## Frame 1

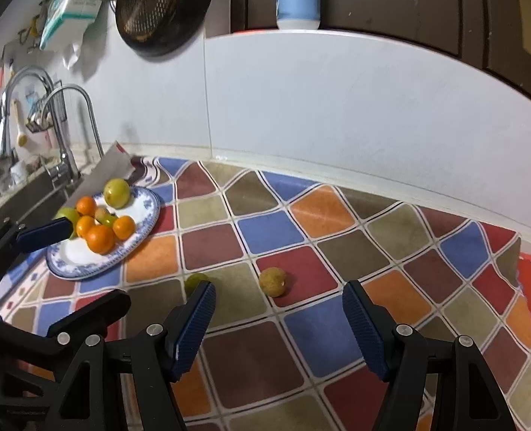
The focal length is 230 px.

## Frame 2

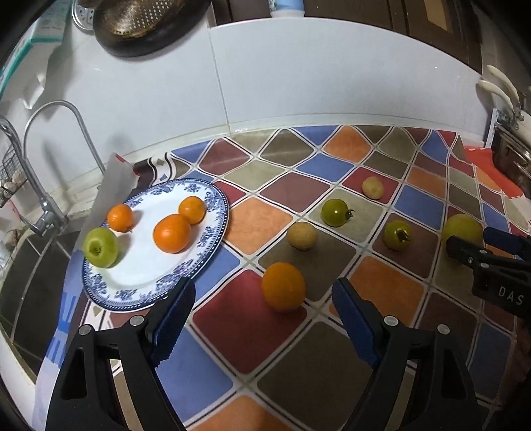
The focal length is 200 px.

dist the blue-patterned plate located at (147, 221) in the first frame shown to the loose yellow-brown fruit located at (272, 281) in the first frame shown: 20 cm.
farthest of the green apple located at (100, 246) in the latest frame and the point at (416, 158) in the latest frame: The point at (416, 158) in the latest frame.
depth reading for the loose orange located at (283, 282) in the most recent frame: 14 cm.
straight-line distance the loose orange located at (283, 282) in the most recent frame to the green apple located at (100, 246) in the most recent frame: 20 cm.
